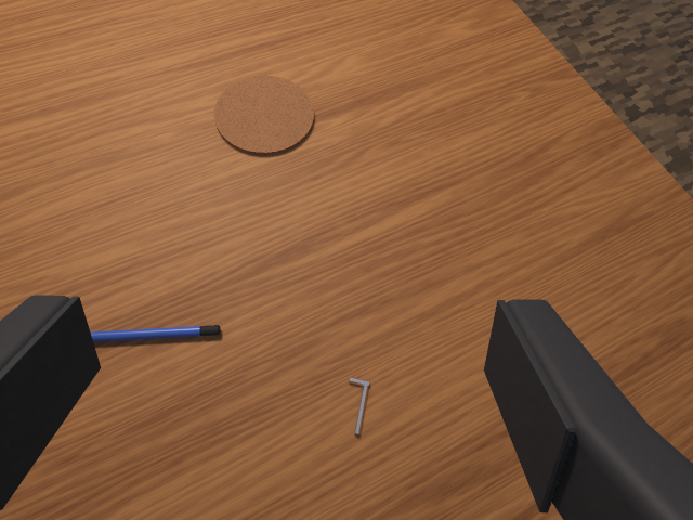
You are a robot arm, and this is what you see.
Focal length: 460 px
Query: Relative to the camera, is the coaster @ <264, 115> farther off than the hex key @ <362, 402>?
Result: Yes
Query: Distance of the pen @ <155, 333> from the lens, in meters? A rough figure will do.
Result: 0.32
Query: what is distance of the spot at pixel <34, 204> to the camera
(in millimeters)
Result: 366
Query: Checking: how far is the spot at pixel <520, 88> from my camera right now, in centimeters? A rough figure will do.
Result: 46
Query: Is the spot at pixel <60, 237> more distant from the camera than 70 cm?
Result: No
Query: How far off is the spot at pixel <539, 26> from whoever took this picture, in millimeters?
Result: 1743
